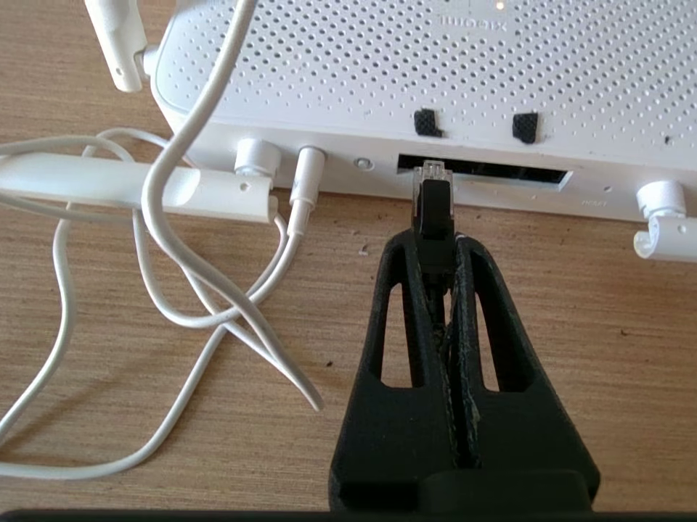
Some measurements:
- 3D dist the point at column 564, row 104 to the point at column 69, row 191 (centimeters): 15.0
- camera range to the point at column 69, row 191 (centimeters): 14.6
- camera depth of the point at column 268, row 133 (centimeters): 14.3
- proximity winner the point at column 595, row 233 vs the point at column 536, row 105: point at column 536, row 105
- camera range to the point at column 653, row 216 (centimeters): 13.6
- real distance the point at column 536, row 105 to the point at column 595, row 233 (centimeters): 5.3
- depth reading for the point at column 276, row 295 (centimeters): 15.4
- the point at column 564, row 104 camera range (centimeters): 13.7
